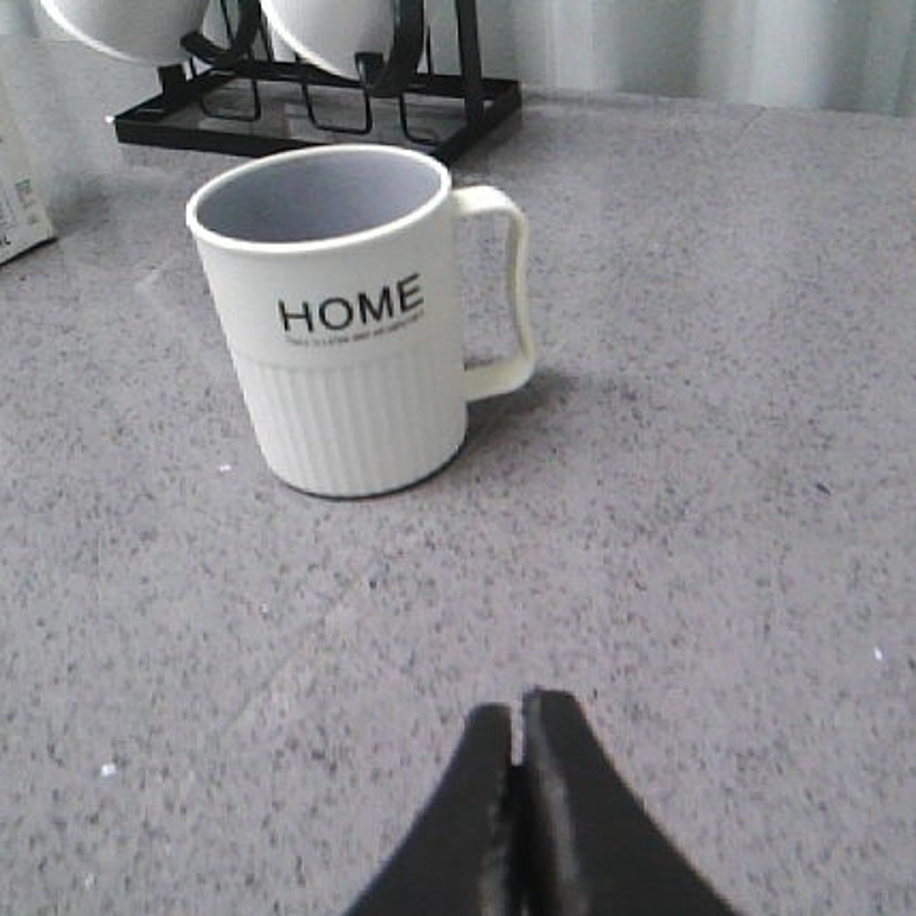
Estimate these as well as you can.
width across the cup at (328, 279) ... 10 centimeters
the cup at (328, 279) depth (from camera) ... 29 centimeters
